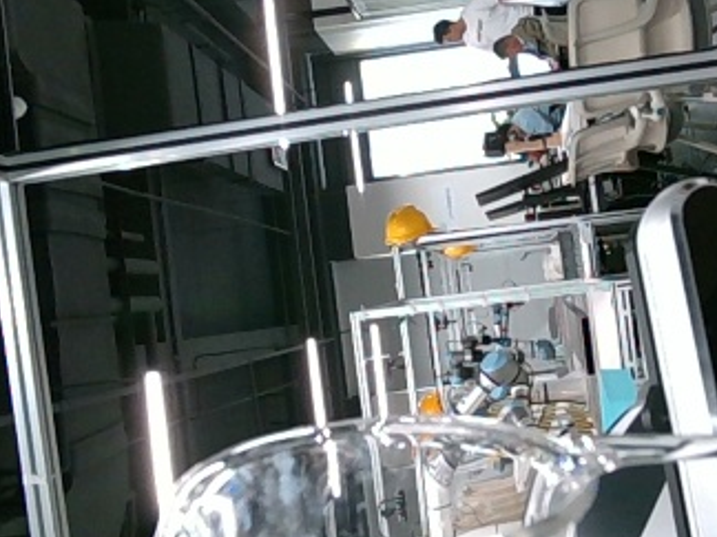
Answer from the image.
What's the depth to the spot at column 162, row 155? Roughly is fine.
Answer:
137 centimetres
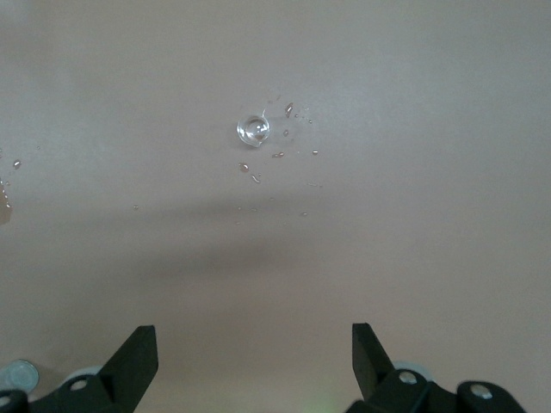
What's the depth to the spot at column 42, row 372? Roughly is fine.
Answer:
69 centimetres
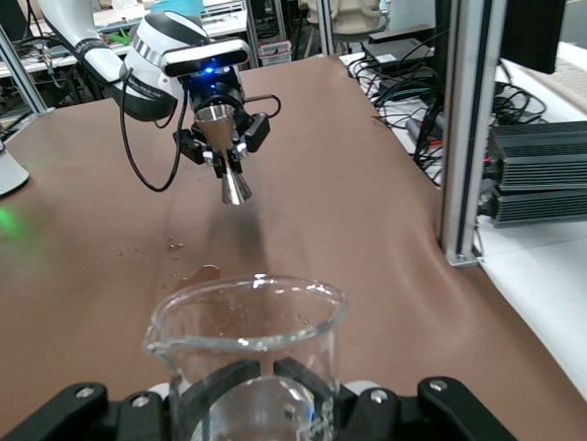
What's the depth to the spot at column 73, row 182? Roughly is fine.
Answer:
99 centimetres
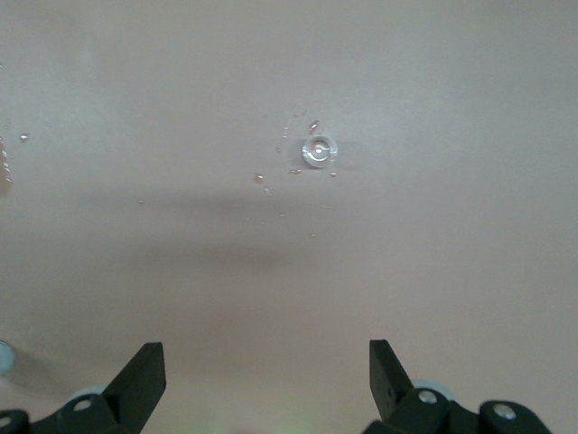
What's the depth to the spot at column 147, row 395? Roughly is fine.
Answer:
13 centimetres
